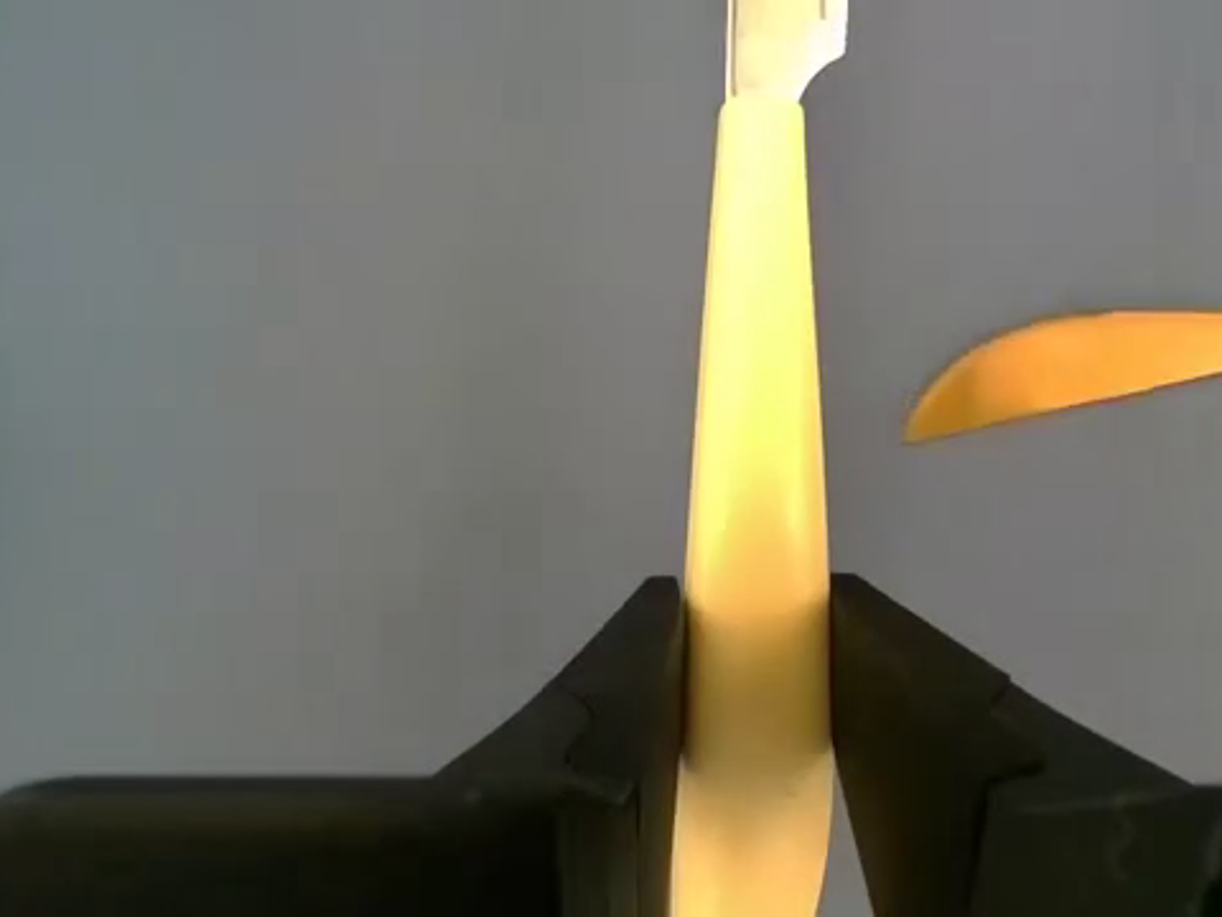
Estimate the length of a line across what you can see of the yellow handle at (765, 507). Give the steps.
Physical size: about 1.7 cm
Endpoints: (690, 505), (823, 510)
Size in the image = sqrt((823 - 690)^2 + (510 - 505)^2) = 133 px
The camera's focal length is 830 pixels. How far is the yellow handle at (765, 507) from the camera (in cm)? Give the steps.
Distance = focal length * physical size / size in the image = 830 * 1.7 / 133 = 10.6 cm
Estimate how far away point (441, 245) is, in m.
0.14
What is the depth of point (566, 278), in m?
0.14
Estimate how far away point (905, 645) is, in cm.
8.3
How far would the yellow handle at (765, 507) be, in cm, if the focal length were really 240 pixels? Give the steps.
Distance = focal length * physical size / size in the image = 240 * 1.7 / 133 = 3.1 cm
